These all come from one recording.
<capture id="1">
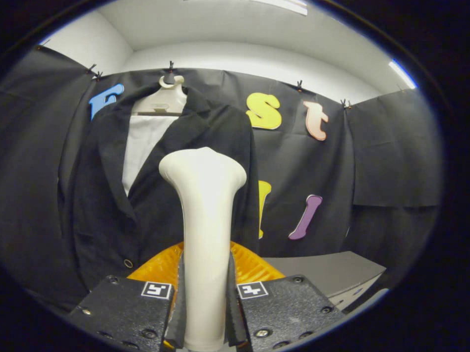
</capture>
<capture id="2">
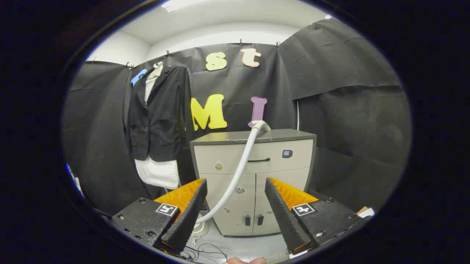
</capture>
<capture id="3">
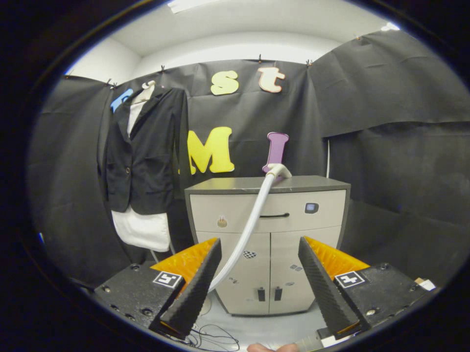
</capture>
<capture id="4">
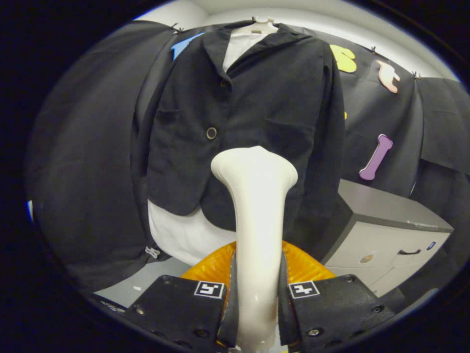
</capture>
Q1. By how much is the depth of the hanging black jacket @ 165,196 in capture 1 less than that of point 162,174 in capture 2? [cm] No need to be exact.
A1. 23

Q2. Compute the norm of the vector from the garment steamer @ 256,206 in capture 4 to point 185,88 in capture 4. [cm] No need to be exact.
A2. 33

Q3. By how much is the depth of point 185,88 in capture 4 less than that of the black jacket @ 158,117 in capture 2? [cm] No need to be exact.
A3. 20

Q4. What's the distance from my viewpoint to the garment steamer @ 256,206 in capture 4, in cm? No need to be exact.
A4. 12

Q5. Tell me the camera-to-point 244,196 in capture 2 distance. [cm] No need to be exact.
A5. 46

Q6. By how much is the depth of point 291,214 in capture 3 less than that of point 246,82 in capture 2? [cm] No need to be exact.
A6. 49

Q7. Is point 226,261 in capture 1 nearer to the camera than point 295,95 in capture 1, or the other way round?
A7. point 226,261 in capture 1

